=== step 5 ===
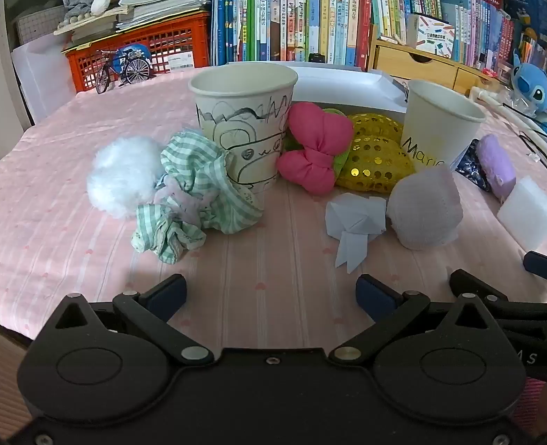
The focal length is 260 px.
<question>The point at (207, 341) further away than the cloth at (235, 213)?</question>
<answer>no</answer>
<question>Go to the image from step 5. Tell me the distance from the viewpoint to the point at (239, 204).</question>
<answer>14.6 cm</answer>
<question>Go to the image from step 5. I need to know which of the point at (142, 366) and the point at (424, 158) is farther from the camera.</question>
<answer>the point at (424, 158)</answer>
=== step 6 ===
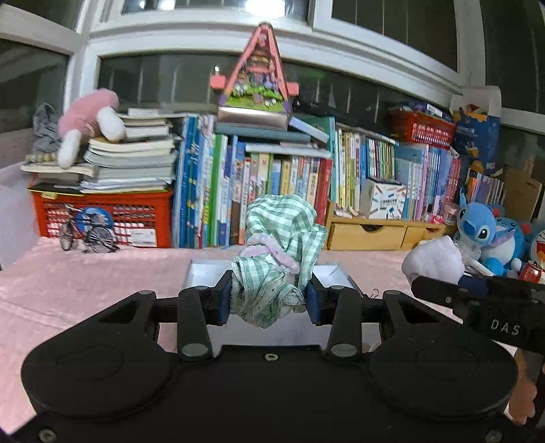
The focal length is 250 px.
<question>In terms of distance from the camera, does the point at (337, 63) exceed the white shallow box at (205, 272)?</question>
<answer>yes</answer>
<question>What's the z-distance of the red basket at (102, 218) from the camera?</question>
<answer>46.7 cm</answer>
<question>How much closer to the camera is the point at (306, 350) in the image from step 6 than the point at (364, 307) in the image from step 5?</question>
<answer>6.6 cm</answer>
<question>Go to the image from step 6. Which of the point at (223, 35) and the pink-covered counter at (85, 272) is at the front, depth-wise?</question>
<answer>the pink-covered counter at (85, 272)</answer>
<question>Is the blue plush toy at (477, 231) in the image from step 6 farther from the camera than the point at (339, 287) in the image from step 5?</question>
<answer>yes</answer>
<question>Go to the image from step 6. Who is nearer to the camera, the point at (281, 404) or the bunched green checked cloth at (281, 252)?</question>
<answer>the point at (281, 404)</answer>
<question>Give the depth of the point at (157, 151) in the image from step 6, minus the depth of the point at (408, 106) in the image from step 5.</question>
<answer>27.4 cm</answer>
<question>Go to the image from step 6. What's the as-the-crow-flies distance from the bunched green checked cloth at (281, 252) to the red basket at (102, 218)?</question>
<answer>49.9 cm</answer>
